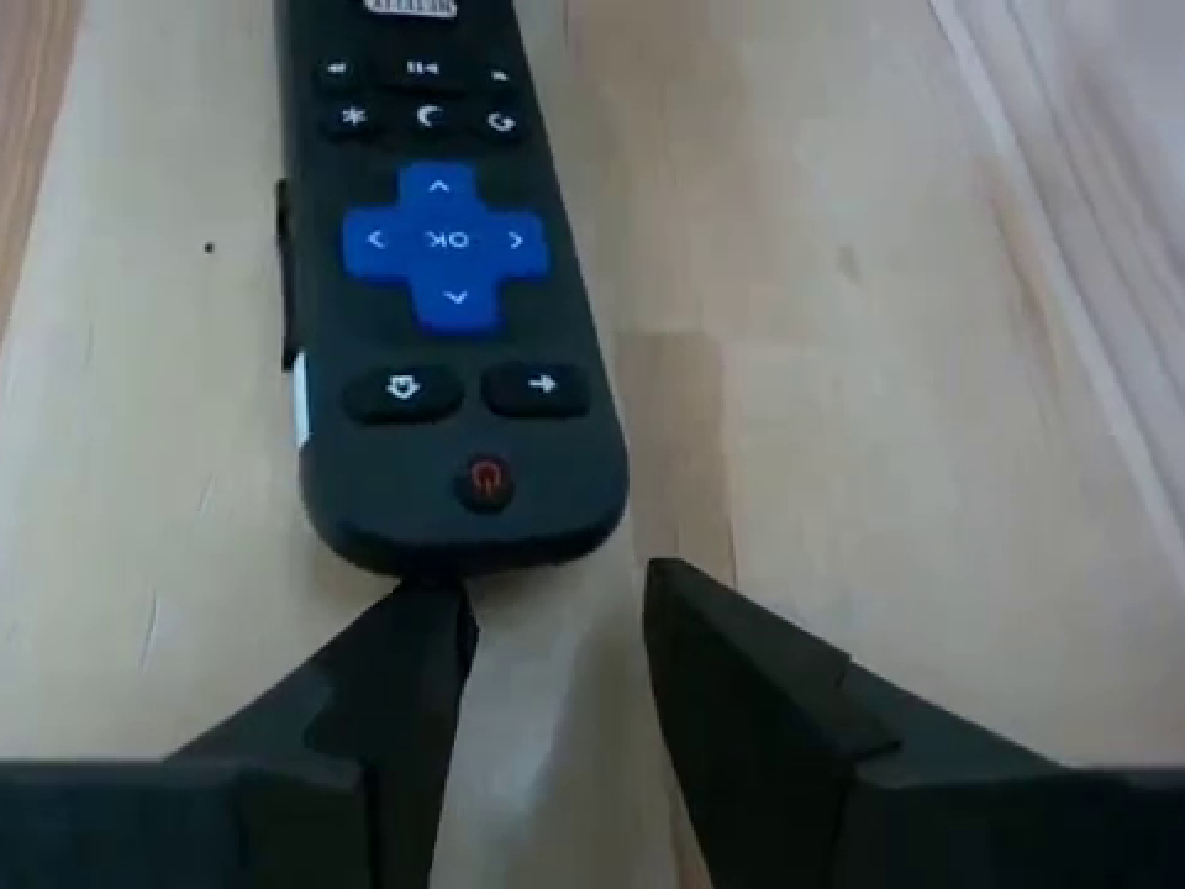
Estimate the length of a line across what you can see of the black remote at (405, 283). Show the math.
Actual size ≈ 4.0 cm
Opposite edges: (286, 298), (576, 264)
Apparent size = √((576 - 286)² + (298 - 264)²) = 292 px
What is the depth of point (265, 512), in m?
0.108
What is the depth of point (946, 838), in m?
0.047
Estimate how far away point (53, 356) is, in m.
0.113
